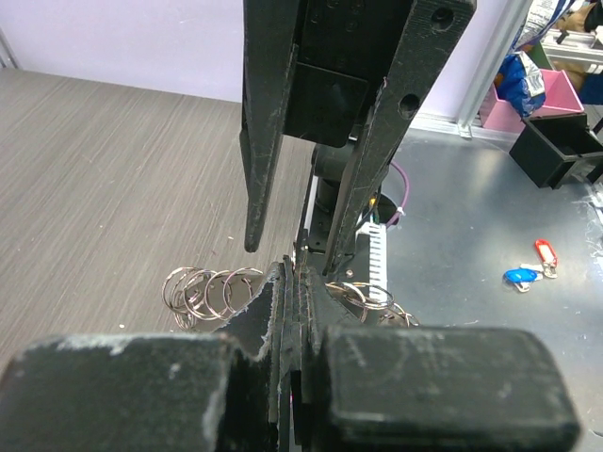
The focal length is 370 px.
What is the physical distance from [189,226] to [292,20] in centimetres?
45.6

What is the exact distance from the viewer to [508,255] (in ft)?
1.837

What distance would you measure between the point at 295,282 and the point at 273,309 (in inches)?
0.94

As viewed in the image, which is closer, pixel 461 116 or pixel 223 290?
pixel 223 290

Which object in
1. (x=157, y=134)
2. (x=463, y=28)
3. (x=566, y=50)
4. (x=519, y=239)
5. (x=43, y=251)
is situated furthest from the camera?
(x=566, y=50)

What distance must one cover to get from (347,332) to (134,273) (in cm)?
51.9

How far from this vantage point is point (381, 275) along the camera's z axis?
52.3 centimetres

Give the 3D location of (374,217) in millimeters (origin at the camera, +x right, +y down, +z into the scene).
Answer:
(116, -16, 595)

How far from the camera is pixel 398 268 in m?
0.533

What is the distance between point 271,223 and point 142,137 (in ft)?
1.046

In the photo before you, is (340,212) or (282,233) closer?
(340,212)

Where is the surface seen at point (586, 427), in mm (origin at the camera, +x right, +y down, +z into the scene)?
(318, 222, 410)

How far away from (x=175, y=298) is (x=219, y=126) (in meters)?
0.378

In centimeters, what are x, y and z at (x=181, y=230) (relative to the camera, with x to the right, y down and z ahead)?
(-18.0, 0.3, 55.0)

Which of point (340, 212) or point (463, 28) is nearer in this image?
point (463, 28)

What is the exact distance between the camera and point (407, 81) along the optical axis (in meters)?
0.144

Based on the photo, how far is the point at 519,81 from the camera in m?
0.687

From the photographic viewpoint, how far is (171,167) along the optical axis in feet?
2.087

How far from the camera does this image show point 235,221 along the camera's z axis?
22.32 inches

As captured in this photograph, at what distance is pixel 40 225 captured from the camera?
53.7 centimetres

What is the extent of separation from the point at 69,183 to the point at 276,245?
14.11 inches

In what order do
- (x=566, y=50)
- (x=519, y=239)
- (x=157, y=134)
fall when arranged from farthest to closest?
(x=566, y=50)
(x=157, y=134)
(x=519, y=239)

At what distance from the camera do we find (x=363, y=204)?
0.165 m
